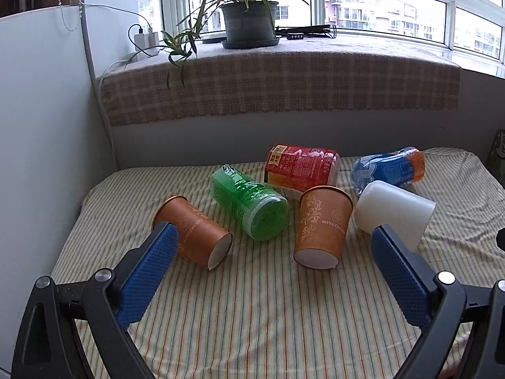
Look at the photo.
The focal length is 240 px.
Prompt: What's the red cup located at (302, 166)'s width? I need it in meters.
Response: 0.071 m

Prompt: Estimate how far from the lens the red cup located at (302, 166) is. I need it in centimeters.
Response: 31.9 cm

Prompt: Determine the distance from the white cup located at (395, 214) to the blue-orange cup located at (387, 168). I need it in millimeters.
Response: 100 mm

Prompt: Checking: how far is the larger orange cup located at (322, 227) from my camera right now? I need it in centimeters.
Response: 24.7 cm

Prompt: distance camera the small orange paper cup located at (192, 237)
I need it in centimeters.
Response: 24.6 cm

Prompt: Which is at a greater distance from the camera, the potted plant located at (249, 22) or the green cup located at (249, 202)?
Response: The potted plant

